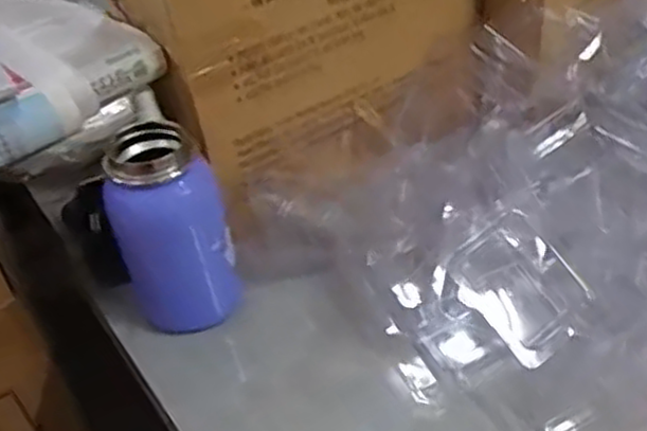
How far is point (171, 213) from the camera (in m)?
0.520
